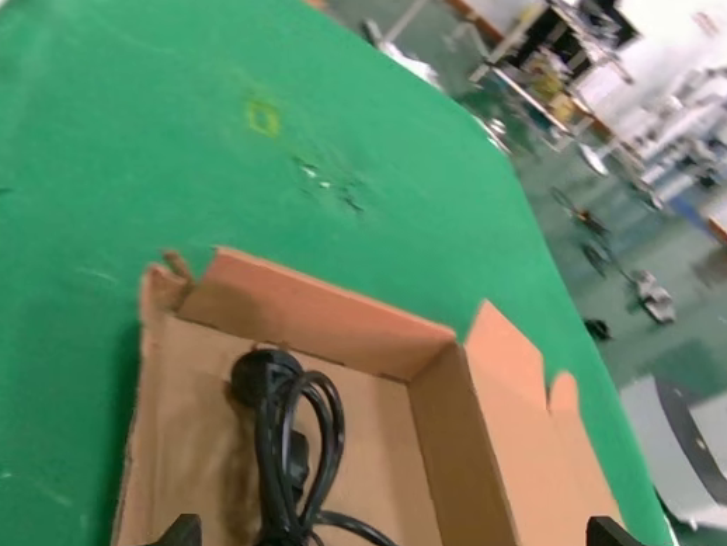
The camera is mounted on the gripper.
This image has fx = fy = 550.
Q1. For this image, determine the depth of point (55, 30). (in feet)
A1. 1.2 ft

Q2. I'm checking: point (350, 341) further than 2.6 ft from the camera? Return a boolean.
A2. false

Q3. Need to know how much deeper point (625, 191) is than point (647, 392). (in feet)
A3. 10.3 ft

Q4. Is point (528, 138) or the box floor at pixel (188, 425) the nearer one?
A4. the box floor at pixel (188, 425)

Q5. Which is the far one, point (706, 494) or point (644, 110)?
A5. point (644, 110)

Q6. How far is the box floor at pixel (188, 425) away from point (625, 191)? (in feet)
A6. 18.4 ft

